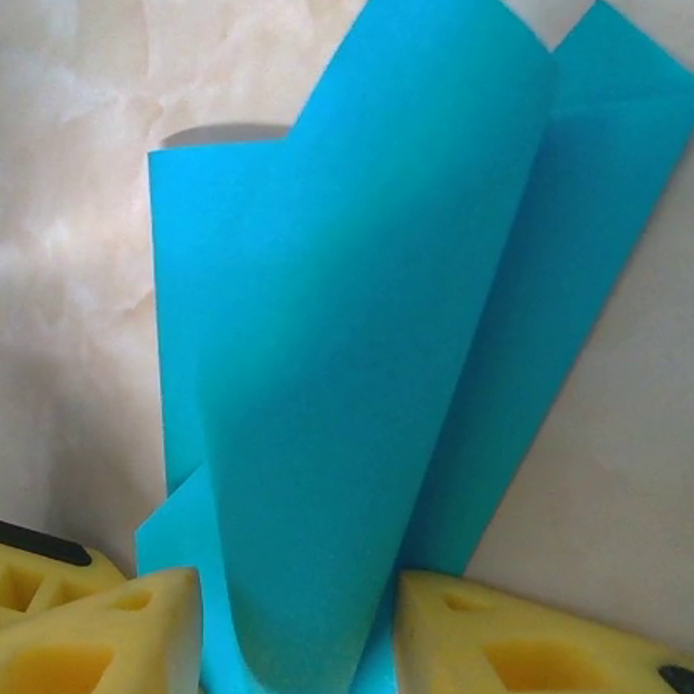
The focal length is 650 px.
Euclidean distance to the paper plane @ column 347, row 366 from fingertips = 42 mm
